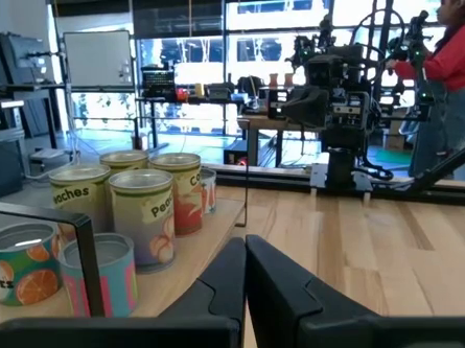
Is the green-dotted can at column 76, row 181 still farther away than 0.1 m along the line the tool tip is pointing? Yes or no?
Yes.

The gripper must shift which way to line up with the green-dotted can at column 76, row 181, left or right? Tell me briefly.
Left for the green-dotted can at column 76, row 181.

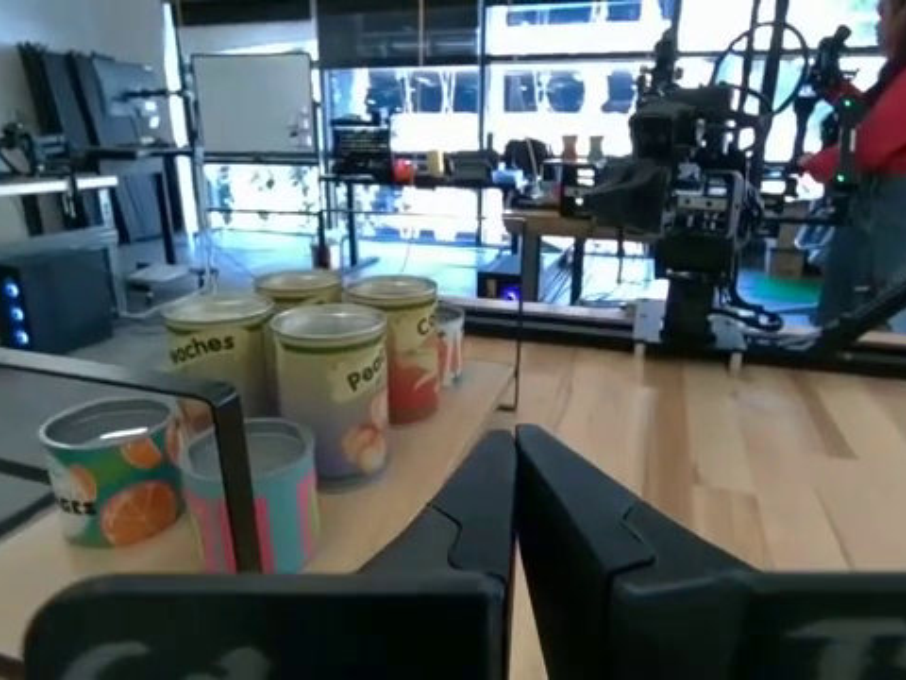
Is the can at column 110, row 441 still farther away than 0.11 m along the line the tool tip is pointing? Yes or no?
Yes.

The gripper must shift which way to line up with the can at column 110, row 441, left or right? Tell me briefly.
Left for the can at column 110, row 441.

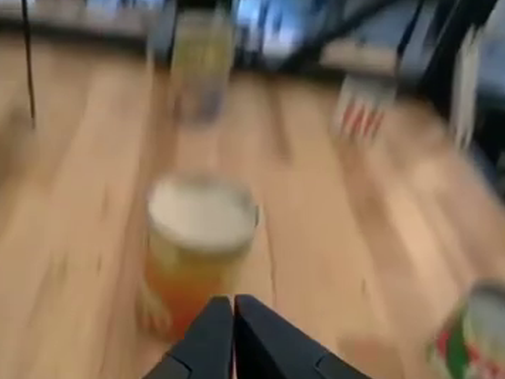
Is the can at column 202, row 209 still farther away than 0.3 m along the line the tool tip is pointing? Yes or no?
No.

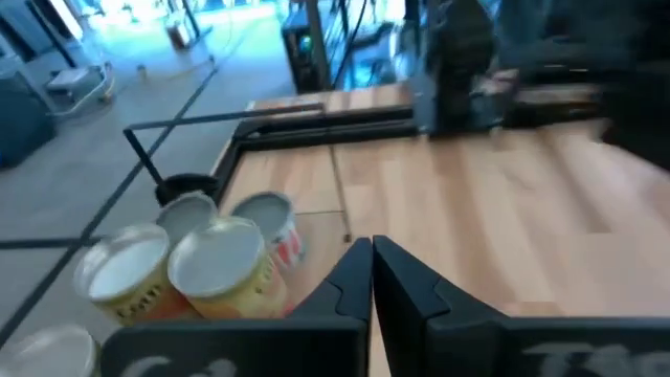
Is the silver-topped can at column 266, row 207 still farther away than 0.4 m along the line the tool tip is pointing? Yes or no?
No.

